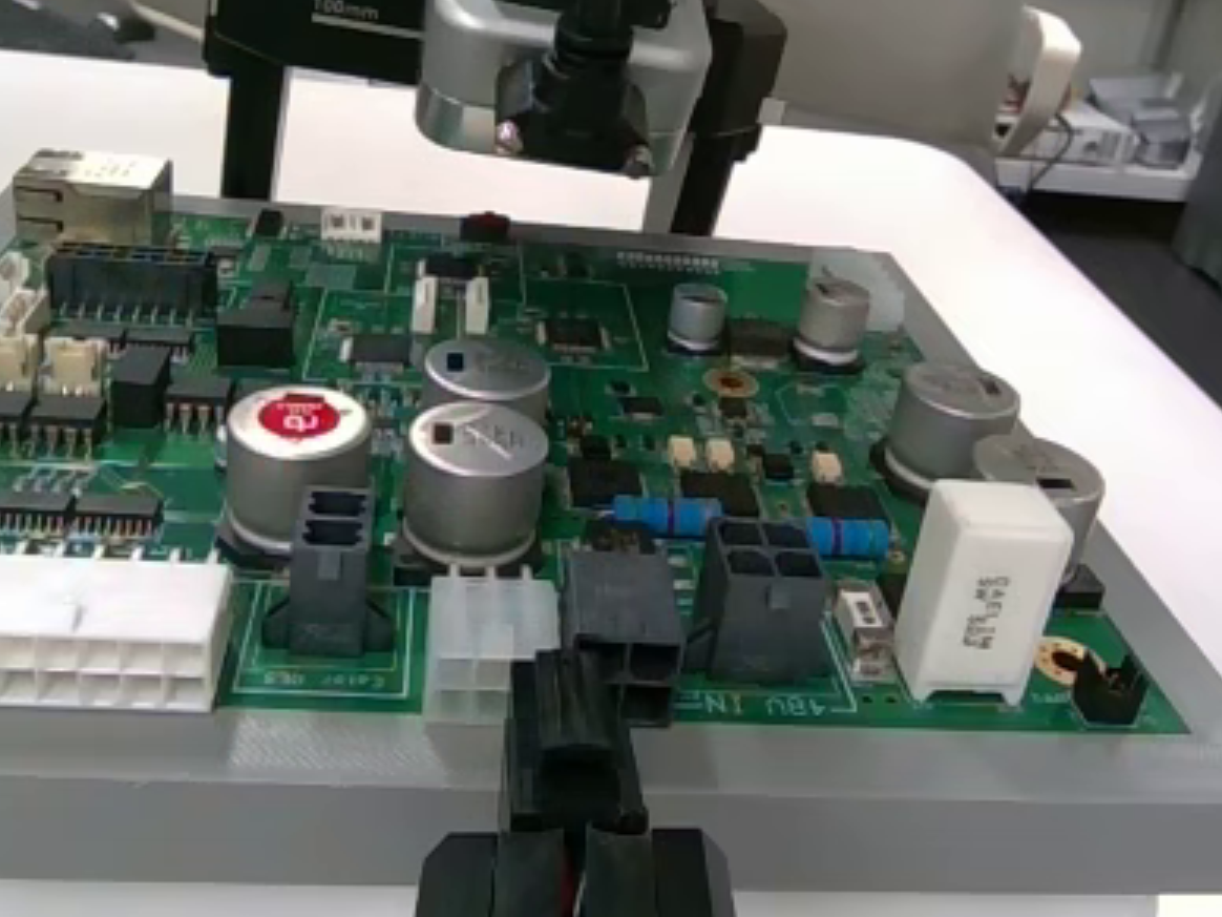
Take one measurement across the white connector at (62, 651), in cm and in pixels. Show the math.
Real size ≈ 1.6 cm
Opposite edges: (61, 704), (66, 559)
Size in the image = sqrt((66 - 61)^2 + (704 - 559)^2) = 145 px
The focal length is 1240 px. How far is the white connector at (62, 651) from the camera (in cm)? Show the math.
Distance from the camera = focal length * real size / size in the image = 1240 * 1.6 / 145 = 13.7 cm
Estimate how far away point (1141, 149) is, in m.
2.688
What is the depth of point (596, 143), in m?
0.169
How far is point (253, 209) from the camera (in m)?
0.258
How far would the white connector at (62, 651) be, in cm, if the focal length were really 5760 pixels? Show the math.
Distance from the camera = focal length * real size / size in the image = 5760 * 1.6 / 145 = 63.6 cm
